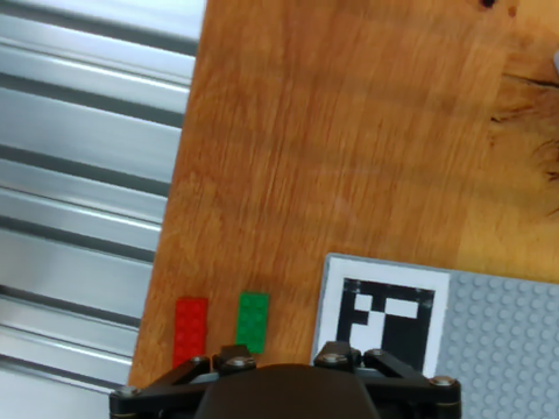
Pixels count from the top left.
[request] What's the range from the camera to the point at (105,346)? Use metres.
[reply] 0.31 metres.
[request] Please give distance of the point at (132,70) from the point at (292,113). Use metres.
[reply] 0.09 metres.
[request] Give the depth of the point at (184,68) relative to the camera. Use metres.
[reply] 0.29 metres.
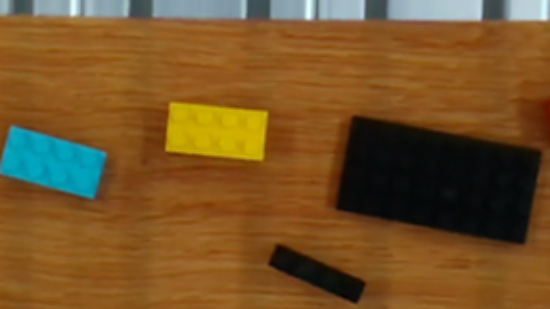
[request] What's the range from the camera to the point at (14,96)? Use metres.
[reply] 0.29 metres.
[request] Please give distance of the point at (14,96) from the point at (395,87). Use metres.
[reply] 0.13 metres.
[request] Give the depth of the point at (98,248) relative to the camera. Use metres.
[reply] 0.29 metres.
